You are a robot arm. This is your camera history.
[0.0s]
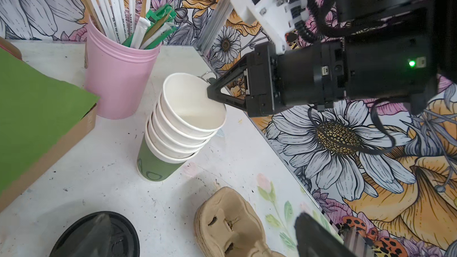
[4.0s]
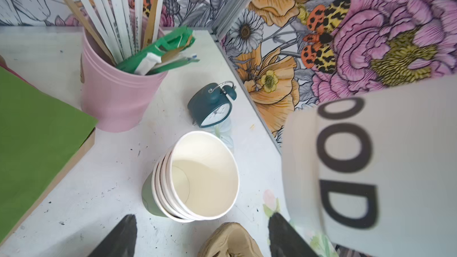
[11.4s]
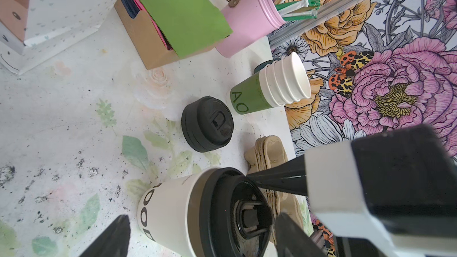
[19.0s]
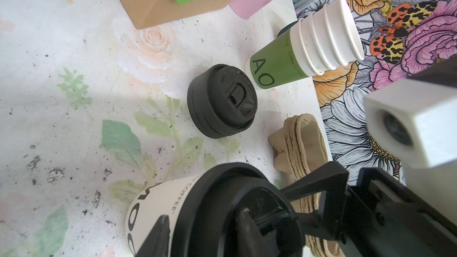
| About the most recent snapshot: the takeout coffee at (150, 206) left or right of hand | Left |
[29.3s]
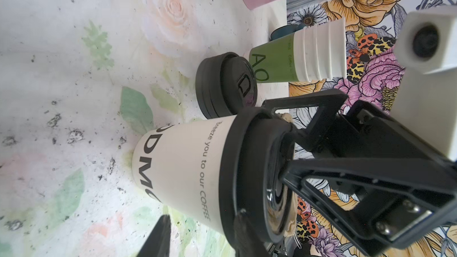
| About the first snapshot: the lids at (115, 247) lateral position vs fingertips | 9.8 cm left |
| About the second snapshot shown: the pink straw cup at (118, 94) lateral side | Left |
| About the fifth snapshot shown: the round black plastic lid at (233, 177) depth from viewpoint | 10.4 cm |
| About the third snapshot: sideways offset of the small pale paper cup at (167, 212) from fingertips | 3.3 cm left |
